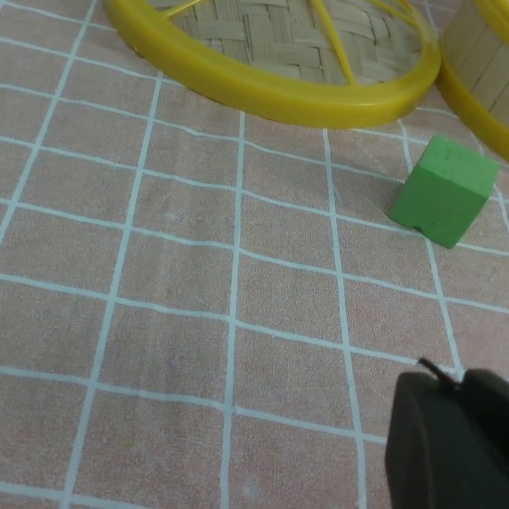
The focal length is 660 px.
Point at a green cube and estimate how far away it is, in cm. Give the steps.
Pixel: (442, 190)
Edge pixels: (422, 233), (469, 148)
Apparent span = sqrt((469 - 422)^2 + (233 - 148)^2) = 97 px
Actual span: about 4.7 cm
Depth = focal length * actual span / apparent span = 660 * 4.7 / 97 = 32.0 cm
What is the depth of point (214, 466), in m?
0.22
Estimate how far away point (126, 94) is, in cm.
34.9
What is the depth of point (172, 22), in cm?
37.1
